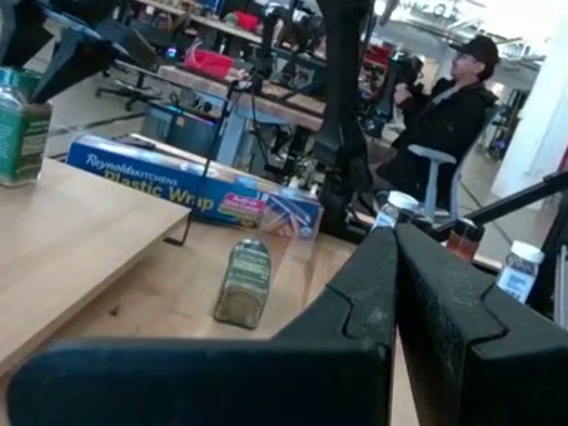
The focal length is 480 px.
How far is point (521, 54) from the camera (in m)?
4.445
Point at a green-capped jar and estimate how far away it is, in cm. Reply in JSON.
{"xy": [17, 119], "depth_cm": 43.7}
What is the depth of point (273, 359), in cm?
3.4
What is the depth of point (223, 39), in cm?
349.2
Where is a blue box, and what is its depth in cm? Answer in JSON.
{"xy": [240, 201], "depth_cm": 67.4}
